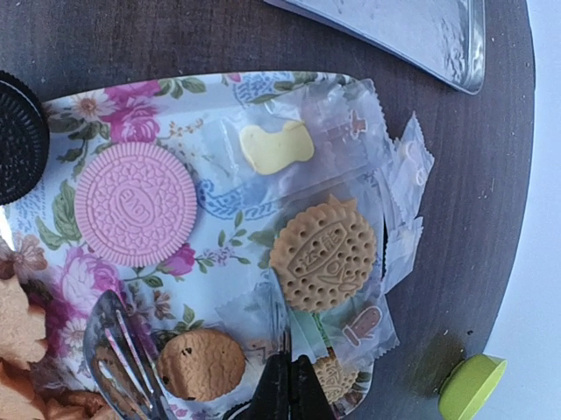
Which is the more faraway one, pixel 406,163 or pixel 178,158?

Pixel 406,163

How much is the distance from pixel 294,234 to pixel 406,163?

Approximately 8.7 cm

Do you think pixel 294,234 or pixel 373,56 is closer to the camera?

Pixel 294,234

